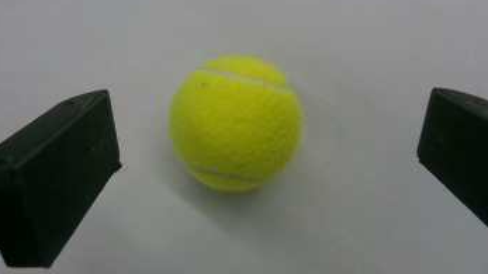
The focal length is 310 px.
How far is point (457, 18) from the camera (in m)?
0.24
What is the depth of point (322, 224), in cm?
16.4
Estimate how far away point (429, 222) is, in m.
0.16
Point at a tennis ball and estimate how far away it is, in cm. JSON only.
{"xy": [236, 121], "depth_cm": 12.7}
